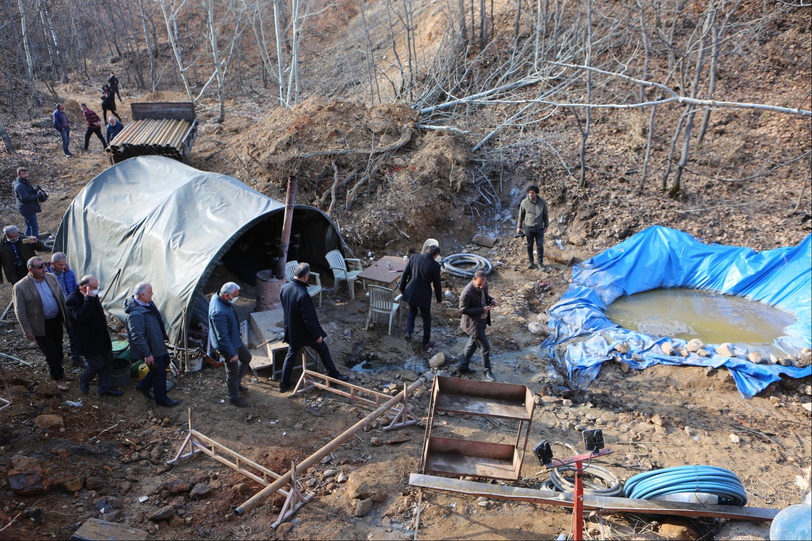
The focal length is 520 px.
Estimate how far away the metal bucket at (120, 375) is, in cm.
638.7
